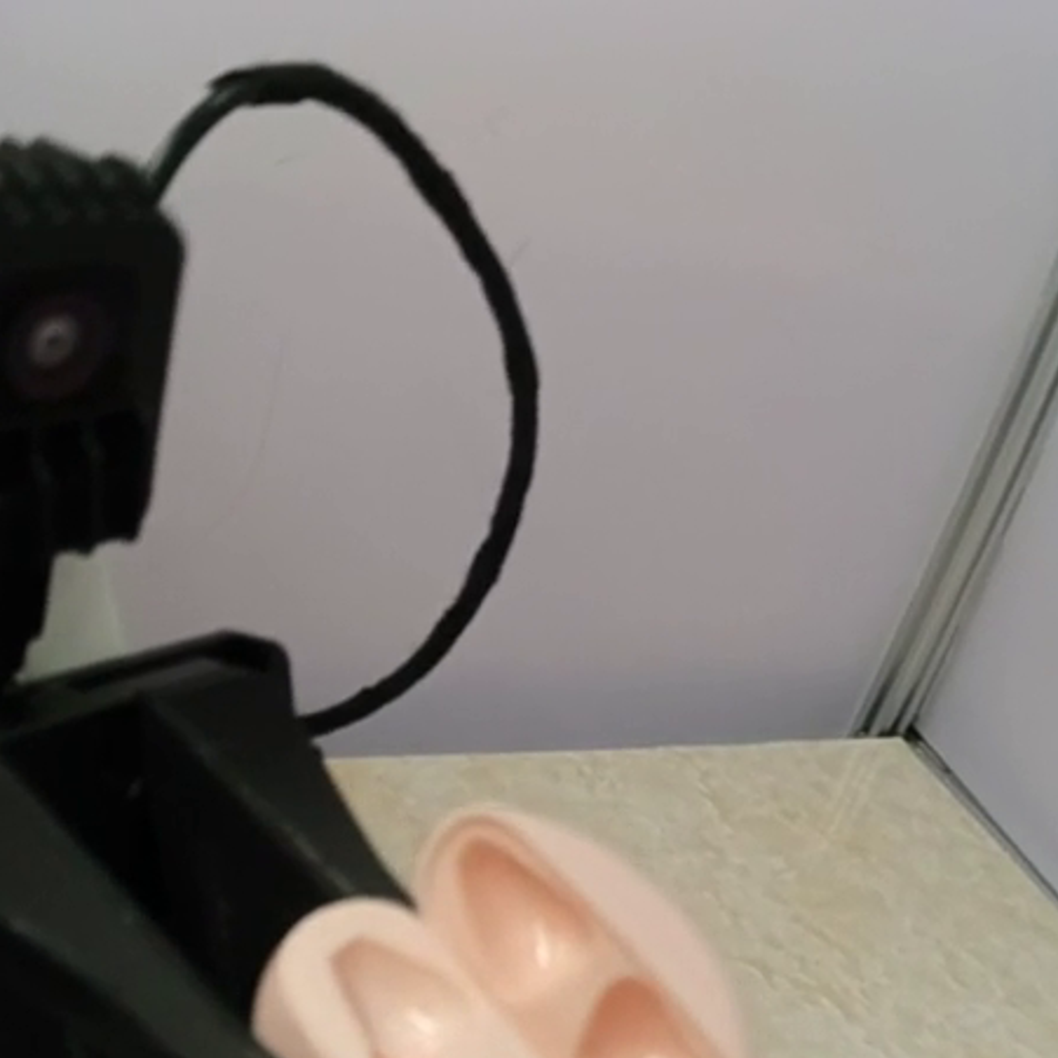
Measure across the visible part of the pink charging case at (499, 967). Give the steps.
True size ≈ 4.7 cm
Edge pixels: (268, 967), (721, 967)
Size in pixels = 721 - 268 = 453 px
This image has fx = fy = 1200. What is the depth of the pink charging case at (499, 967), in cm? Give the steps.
Distance = focal length × true size / size in pixels = 1200 × 4.7 / 453 = 12.5 cm
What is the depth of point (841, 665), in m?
0.918
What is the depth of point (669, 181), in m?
0.645
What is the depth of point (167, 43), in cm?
50.9
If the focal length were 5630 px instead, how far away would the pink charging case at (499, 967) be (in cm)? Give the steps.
Distance = focal length × true size / size in pixels = 5630 × 4.7 / 453 = 58.4 cm
